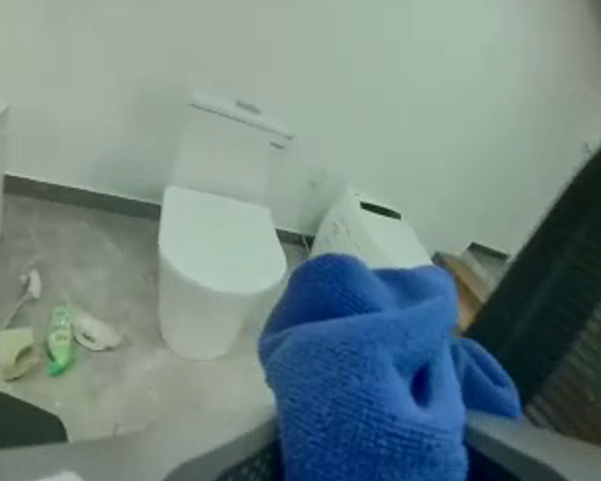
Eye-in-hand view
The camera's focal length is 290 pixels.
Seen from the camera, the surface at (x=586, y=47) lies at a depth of 1.4m.
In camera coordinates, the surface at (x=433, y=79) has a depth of 1.4m.
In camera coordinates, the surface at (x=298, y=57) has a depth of 1.3m.
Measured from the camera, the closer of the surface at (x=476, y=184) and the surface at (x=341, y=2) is the surface at (x=341, y=2).
